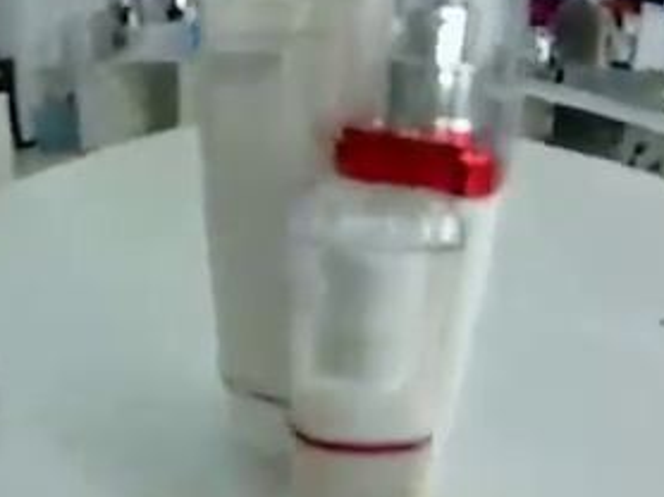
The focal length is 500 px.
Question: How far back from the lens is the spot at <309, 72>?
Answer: approx. 117 mm

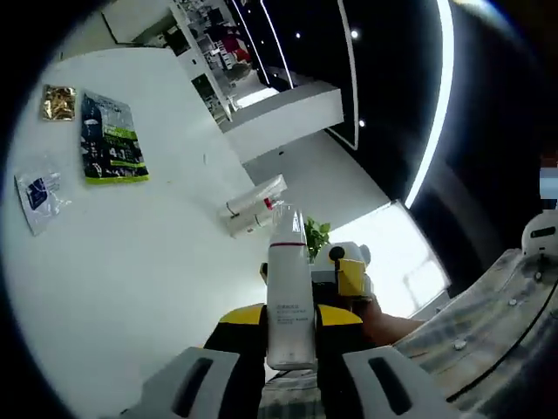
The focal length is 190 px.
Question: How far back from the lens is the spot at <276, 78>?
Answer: approx. 4538 mm

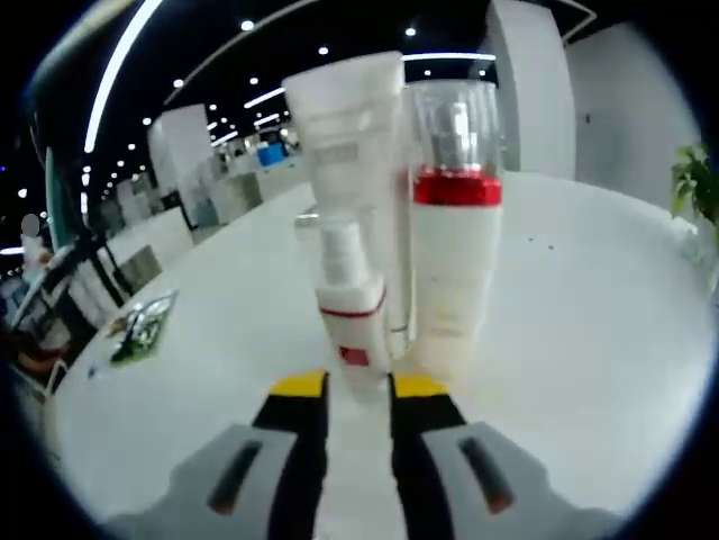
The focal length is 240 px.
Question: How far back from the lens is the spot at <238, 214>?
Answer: approx. 3249 mm

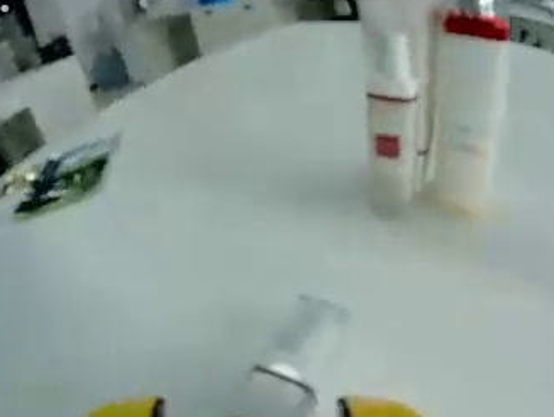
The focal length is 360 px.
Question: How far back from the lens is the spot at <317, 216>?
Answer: approx. 232 mm

